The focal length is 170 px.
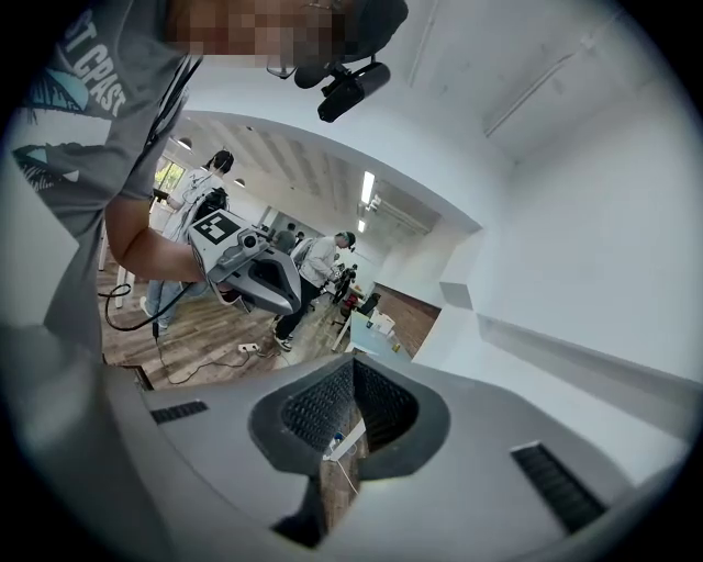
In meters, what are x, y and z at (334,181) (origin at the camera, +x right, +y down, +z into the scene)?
(-0.499, -2.699, 4.149)

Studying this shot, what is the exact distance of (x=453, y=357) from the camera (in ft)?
3.391

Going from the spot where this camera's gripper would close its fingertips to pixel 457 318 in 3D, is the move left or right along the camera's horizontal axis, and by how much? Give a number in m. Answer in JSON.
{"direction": "right", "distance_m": 0.840}

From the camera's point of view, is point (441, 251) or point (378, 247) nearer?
point (441, 251)

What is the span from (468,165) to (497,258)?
0.818 m

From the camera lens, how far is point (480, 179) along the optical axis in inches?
42.54

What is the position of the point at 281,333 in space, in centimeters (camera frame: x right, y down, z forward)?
(-92.1, 69.1, 200.6)

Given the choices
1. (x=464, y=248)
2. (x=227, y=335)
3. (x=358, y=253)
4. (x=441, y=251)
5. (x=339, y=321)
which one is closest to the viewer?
(x=464, y=248)

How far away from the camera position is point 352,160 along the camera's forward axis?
3.890ft

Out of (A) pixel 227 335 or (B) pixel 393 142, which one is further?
(A) pixel 227 335

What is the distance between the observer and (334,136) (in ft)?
3.307

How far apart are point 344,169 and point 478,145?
9.862 ft

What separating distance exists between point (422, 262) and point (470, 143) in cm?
184.4

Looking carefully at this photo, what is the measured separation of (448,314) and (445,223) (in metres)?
1.829

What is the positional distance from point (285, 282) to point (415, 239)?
380.3cm

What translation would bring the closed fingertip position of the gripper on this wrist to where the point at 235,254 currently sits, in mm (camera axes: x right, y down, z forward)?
(-157, -89, 96)

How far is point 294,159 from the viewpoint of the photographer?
387.6 centimetres

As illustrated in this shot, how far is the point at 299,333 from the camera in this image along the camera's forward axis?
103.16 inches

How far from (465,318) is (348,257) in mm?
4479

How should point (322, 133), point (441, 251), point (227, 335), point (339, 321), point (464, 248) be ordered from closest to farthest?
point (322, 133) < point (464, 248) < point (227, 335) < point (441, 251) < point (339, 321)

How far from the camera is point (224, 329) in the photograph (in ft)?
5.457

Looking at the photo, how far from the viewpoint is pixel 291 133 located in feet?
3.557

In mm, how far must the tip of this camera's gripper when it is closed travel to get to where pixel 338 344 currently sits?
2890

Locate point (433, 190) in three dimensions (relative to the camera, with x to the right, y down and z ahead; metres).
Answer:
(0.596, -0.664, 1.073)

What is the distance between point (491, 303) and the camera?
3.122ft

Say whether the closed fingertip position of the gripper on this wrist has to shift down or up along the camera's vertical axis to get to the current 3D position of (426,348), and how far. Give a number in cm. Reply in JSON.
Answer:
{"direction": "down", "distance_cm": 56.3}

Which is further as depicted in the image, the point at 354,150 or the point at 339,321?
the point at 339,321
